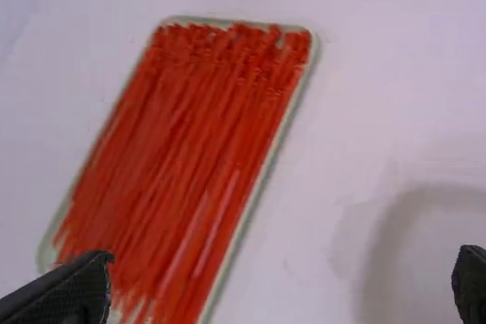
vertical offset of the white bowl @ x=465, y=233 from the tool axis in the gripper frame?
down: 0.114 m

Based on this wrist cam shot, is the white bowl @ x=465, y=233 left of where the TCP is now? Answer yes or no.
no

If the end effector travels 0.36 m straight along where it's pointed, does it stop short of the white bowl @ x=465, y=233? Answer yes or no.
no

